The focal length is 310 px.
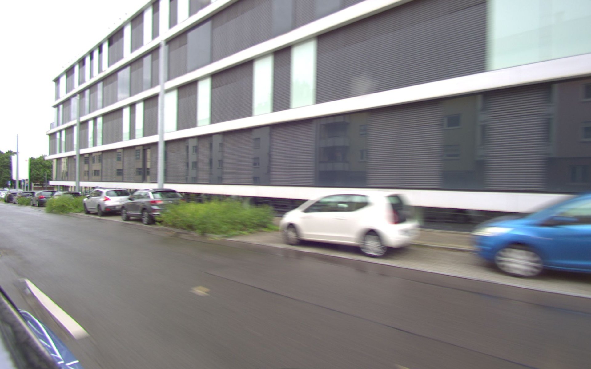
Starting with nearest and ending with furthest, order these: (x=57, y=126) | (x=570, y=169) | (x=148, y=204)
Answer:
(x=570, y=169) < (x=148, y=204) < (x=57, y=126)

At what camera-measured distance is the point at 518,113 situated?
29.6 feet

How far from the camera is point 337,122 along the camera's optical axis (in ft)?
42.7

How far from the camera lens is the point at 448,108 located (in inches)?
400

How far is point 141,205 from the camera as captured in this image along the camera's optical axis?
1372cm

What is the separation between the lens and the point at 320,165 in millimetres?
13562

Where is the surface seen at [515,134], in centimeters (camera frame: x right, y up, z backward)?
(662, 140, -905)

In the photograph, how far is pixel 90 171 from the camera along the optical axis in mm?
33581

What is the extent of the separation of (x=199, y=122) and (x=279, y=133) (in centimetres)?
714

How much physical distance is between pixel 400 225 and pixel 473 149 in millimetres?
4975

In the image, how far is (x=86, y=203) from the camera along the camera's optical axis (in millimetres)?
19065

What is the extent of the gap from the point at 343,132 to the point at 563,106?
22.7 feet

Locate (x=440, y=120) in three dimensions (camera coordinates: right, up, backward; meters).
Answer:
(5.08, 2.07, -10.43)

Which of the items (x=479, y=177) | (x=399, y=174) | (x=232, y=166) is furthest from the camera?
(x=232, y=166)

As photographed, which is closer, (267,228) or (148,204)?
(267,228)

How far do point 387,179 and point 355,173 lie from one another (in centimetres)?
134

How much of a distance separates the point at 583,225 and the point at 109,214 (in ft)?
63.6

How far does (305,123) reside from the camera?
14160 mm

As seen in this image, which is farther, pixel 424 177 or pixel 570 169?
pixel 424 177

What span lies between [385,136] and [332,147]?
237cm

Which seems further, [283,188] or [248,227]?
[283,188]

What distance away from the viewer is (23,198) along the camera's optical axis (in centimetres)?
3170

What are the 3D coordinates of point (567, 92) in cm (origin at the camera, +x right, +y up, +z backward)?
(752, 240, -833)
